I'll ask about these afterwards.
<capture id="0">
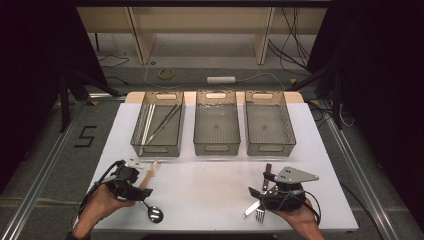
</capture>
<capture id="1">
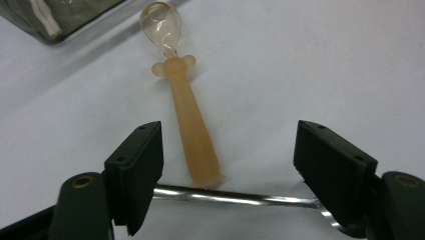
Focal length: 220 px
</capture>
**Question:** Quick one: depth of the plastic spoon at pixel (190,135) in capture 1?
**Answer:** around 4.9 inches

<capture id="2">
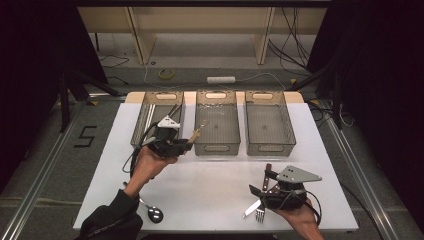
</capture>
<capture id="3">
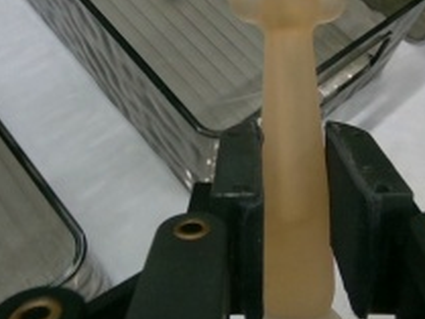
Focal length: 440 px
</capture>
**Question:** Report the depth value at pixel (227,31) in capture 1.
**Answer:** around 5.9 inches

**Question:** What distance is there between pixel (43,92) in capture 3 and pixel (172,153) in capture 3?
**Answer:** around 3.6 inches

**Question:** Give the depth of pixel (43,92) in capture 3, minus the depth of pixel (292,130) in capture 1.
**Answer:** 4.5 inches

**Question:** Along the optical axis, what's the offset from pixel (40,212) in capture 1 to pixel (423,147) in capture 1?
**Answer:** around 3.1 inches

